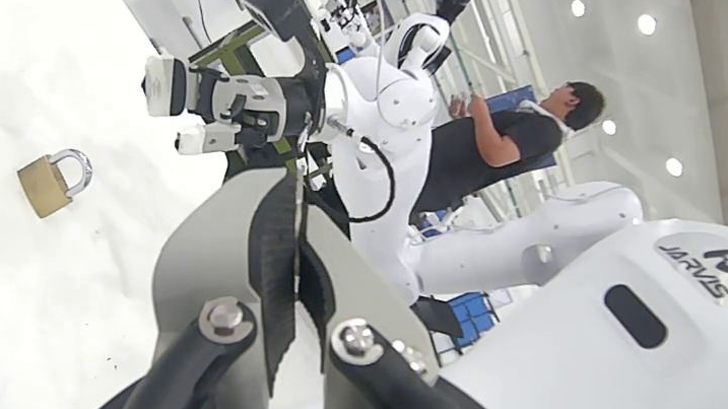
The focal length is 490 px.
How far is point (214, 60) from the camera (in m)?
1.928
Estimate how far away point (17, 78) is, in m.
0.455
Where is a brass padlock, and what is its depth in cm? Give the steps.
Pixel: (44, 184)
Opposite edges: (45, 157), (70, 201)
Apparent span = √((70 − 45)² + (201 − 157)²) = 51 px
Real span ≈ 4.1 cm
Distance = focal length × real span ÷ apparent span = 490 × 4.1 ÷ 51 = 39.4 cm
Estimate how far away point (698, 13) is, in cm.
424.6
